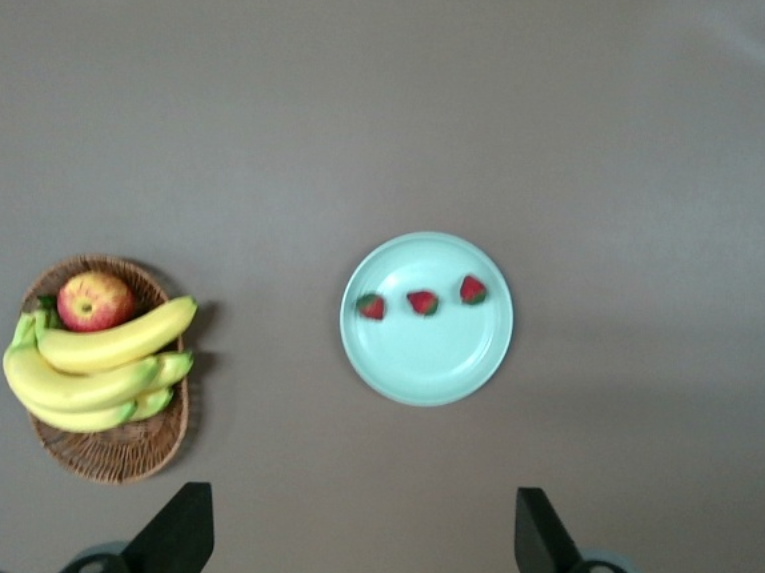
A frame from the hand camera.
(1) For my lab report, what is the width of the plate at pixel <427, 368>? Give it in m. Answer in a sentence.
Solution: The real width of the plate at pixel <427, 368> is roughly 0.201 meters.
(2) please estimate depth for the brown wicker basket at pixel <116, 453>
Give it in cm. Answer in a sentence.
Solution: From where the picture was taken, the brown wicker basket at pixel <116, 453> is about 64.8 centimeters away.
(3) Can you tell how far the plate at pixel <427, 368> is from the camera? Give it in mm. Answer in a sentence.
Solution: The plate at pixel <427, 368> is at a depth of 623 millimeters.
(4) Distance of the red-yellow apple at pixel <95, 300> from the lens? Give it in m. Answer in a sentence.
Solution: Measured from the camera, the red-yellow apple at pixel <95, 300> is 0.567 meters away.
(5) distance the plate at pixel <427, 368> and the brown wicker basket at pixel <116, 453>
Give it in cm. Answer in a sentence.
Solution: Measured in 3D, the distance from the plate at pixel <427, 368> to the brown wicker basket at pixel <116, 453> is 40.7 centimeters.
